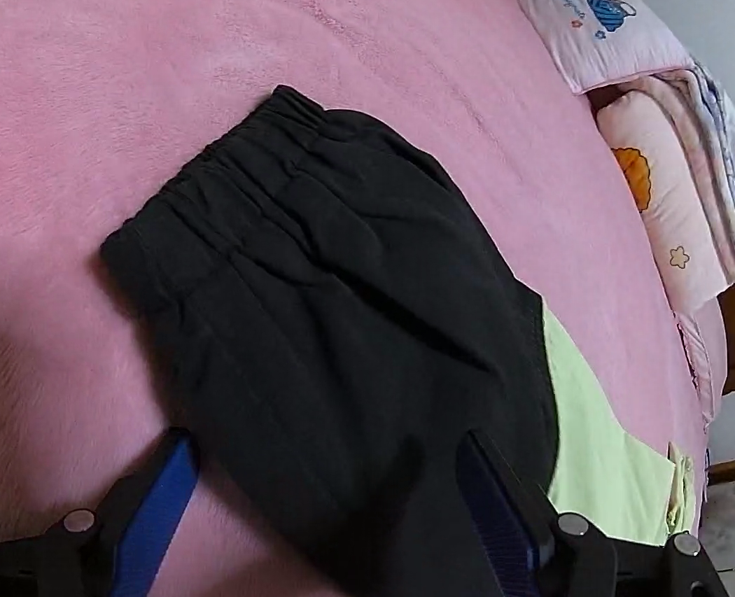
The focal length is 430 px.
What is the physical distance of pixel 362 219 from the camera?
0.144 m

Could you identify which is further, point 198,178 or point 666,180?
point 666,180

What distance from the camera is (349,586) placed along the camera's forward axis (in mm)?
108

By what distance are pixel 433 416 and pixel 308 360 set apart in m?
0.048

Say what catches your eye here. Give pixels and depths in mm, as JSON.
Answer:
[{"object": "black cuff", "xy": [325, 327], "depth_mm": 122}]

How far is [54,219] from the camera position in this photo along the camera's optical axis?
0.083 m

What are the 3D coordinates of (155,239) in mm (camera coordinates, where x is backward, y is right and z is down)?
(-98, -53, -15)

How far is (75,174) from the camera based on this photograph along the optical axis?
0.089m

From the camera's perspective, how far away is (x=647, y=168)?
94.2 centimetres

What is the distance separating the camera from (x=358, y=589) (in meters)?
0.109

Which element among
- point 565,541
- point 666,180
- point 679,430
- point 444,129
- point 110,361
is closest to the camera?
point 565,541

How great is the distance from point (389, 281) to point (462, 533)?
0.090m

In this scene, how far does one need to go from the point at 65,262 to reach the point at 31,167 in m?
0.029

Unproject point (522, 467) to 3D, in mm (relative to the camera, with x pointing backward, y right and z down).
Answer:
(-162, 66, 69)

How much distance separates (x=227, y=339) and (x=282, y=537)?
0.057m

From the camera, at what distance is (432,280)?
148 mm

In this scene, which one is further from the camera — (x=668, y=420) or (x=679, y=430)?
(x=679, y=430)

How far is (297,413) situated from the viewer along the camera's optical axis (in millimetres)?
109
